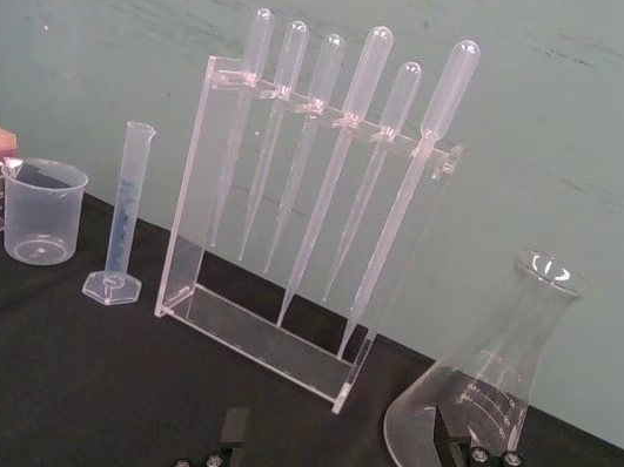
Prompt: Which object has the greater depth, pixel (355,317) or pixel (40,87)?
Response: pixel (40,87)

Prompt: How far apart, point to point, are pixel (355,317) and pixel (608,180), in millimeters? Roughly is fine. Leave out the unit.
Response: 421

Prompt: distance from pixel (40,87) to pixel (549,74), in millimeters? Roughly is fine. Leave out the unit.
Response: 792

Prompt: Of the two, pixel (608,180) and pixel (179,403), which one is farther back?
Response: pixel (608,180)

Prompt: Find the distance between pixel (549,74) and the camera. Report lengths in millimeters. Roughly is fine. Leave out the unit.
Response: 540

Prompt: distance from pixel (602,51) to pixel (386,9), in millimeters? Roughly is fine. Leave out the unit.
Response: 251

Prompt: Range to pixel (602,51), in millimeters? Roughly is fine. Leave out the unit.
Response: 517

